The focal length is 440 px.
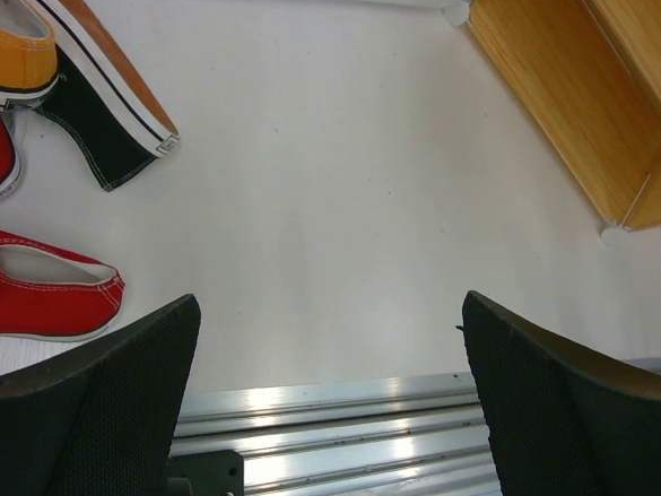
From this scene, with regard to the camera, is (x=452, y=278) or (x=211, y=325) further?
(x=452, y=278)

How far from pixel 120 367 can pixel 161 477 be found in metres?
0.042

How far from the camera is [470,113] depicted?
1.970 feet

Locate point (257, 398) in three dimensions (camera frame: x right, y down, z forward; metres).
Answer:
(-0.067, 0.137, 0.404)

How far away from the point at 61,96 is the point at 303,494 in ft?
1.306

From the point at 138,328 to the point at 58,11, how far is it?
333mm

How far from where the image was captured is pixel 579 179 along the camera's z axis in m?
0.657

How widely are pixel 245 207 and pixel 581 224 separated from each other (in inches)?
20.12

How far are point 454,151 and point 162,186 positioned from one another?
364 millimetres

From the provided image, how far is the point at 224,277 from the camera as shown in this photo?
412 mm

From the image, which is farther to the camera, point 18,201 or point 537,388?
point 18,201

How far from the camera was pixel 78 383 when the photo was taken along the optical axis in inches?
3.15

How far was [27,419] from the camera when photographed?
0.067 meters

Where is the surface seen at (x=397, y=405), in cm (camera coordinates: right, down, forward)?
(7.0, 16.5, 46.6)

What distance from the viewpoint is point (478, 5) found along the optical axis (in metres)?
0.627

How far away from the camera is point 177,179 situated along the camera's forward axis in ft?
1.348

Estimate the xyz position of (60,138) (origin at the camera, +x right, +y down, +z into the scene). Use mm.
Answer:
(-231, -94, 374)

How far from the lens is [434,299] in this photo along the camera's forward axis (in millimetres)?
512

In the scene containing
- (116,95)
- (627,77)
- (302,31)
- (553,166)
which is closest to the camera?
(116,95)

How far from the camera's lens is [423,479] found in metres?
0.461

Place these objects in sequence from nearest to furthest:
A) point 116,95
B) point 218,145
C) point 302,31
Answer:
point 116,95
point 218,145
point 302,31

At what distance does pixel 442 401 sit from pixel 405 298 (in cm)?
12.1

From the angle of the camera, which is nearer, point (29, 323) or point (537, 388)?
point (537, 388)
